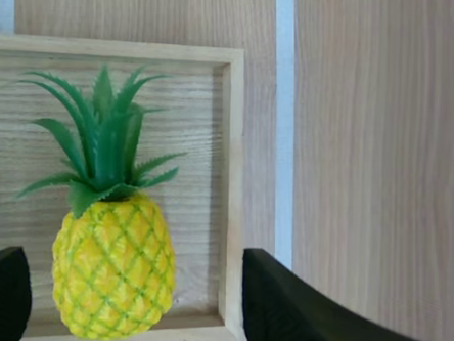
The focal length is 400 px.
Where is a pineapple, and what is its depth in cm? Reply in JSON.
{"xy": [112, 249], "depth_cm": 16.7}
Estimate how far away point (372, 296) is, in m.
0.262
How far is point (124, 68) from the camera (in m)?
0.220
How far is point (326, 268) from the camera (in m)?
0.255
